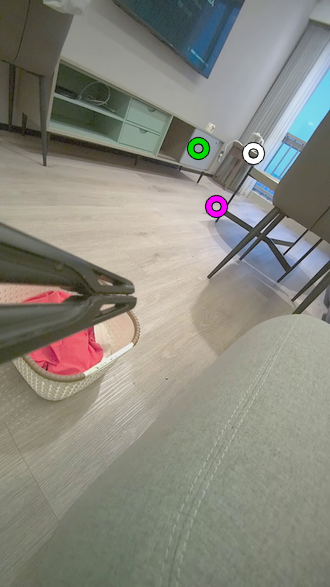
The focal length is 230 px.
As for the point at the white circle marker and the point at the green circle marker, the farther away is the point at the white circle marker.
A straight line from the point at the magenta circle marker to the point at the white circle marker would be 106 cm long.
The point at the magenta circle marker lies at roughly 231 cm from the camera.
